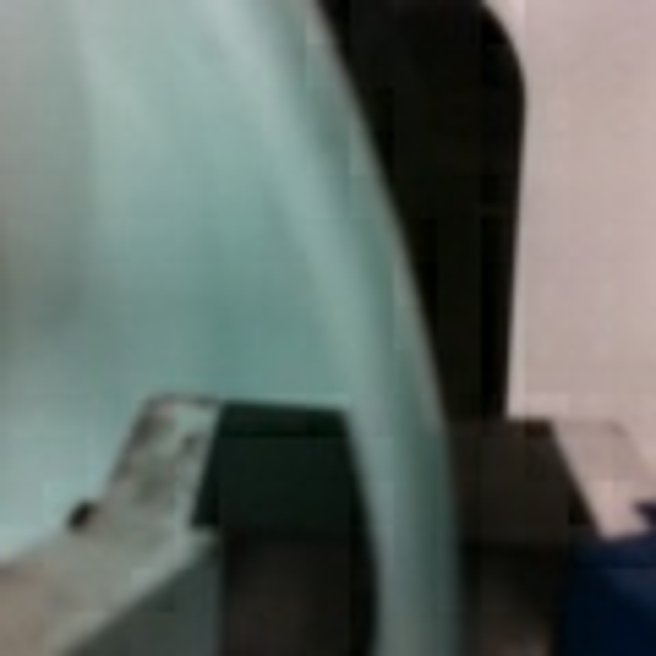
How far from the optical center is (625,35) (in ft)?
0.281

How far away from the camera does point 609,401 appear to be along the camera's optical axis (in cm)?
9.6

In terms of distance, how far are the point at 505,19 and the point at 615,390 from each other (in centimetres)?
4.2

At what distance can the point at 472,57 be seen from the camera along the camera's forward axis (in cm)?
8.8

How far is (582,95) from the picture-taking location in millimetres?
87

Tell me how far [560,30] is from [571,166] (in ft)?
0.045

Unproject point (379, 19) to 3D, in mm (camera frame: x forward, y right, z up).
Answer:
(89, 3, 36)

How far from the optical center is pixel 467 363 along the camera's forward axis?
9.7cm

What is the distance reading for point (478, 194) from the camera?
0.091 meters

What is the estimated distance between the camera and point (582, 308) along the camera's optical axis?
9.3cm

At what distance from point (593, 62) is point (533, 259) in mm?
21

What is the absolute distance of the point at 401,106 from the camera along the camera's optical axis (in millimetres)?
90

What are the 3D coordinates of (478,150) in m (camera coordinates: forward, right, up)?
(0.090, 0.013, 0.022)

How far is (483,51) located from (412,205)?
0.017 metres

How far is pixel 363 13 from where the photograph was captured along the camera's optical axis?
0.294 feet

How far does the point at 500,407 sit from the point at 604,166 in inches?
1.15

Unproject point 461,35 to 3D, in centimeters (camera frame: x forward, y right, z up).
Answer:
(8.8, 1.1, 3.3)
